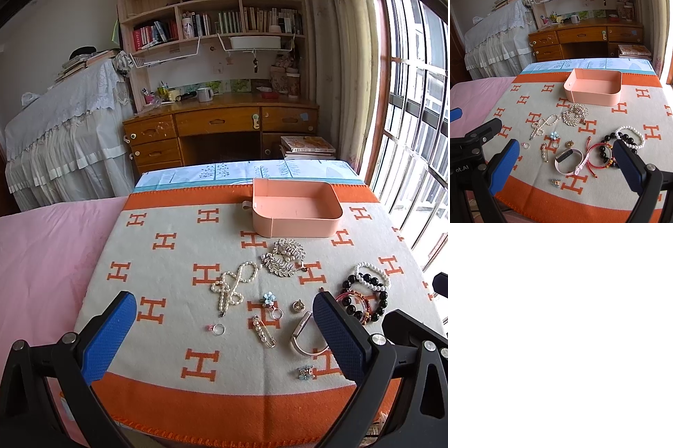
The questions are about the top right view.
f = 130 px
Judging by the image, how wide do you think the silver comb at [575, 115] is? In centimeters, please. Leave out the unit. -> 7.4
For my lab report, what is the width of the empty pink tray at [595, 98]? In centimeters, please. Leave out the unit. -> 19.0
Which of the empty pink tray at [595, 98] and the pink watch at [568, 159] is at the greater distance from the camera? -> empty pink tray
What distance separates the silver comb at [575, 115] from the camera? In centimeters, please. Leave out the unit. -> 36.7
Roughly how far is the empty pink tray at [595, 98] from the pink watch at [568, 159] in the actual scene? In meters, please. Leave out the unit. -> 0.184
